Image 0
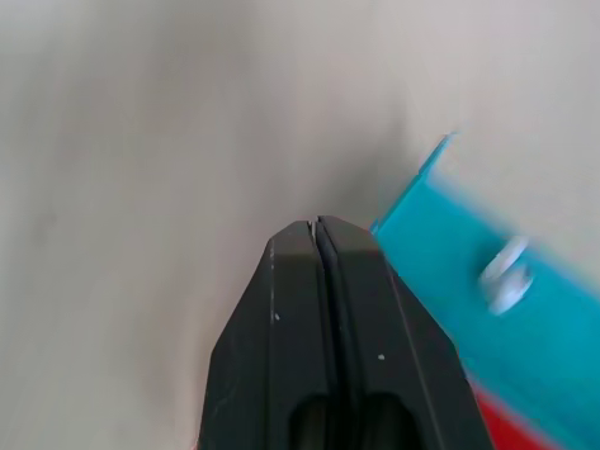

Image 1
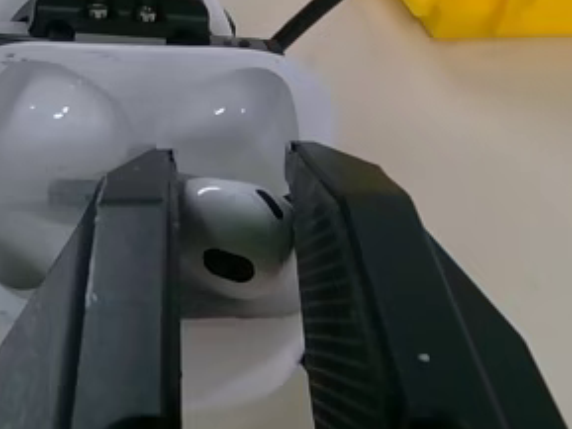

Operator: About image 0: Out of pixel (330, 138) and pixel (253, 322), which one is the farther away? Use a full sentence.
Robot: Of pixel (330, 138) and pixel (253, 322), the more distant from the viewpoint is pixel (330, 138).
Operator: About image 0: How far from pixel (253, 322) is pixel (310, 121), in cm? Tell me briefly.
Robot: Straight-line distance, pixel (310, 121) to pixel (253, 322): 17.0 cm.
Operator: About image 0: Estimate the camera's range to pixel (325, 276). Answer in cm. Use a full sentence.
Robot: The scene depth at pixel (325, 276) is 7.4 cm.
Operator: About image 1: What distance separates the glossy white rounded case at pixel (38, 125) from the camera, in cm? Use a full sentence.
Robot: Looking through the camera, the glossy white rounded case at pixel (38, 125) is about 10.0 cm away.
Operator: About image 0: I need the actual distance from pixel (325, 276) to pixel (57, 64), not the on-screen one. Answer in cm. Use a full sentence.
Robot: The distance separating pixel (325, 276) and pixel (57, 64) is roughly 20.5 cm.
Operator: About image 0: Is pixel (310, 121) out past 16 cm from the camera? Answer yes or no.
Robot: yes
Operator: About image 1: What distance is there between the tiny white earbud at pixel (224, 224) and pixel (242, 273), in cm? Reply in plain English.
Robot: Straight-line distance, the tiny white earbud at pixel (224, 224) to pixel (242, 273): 0.7 cm.
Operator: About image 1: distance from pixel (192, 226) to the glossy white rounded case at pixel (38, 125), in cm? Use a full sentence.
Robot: Going straight from pixel (192, 226) to the glossy white rounded case at pixel (38, 125) covers 2.5 cm.
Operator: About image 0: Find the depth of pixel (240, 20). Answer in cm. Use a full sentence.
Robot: Measured from the camera, pixel (240, 20) is 24.5 cm away.
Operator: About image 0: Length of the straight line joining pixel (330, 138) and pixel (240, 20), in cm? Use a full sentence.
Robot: The direct distance between pixel (330, 138) and pixel (240, 20) works out to 8.1 cm.
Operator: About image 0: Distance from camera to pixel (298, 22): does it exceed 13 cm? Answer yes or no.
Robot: yes
